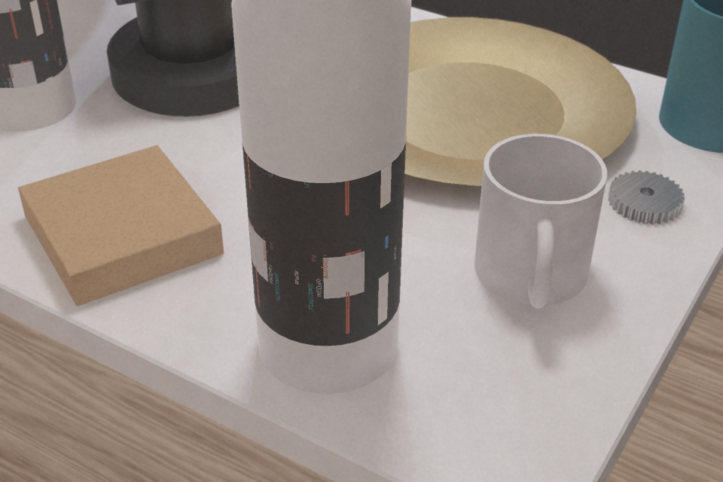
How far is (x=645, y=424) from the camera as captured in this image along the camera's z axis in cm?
165.5

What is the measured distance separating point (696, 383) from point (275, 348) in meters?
1.266

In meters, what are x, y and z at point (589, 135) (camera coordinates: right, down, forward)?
(0.179, -0.083, 0.825)

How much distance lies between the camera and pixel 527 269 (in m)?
0.671

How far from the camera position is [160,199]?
731 mm

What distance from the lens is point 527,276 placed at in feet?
2.211

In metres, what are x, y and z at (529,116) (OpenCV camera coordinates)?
(0.137, -0.102, 0.861)

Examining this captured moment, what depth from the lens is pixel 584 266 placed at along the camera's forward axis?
68.5 centimetres

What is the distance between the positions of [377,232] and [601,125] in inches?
13.26

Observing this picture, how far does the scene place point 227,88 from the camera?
2.806 ft

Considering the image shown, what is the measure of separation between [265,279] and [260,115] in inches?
4.36

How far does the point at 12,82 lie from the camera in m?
0.818

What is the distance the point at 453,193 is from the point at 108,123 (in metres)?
0.290

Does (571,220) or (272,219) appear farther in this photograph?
(571,220)

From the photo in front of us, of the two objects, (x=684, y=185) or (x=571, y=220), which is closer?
(x=571, y=220)

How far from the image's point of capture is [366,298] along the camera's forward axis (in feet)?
1.929

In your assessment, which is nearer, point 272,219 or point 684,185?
point 272,219
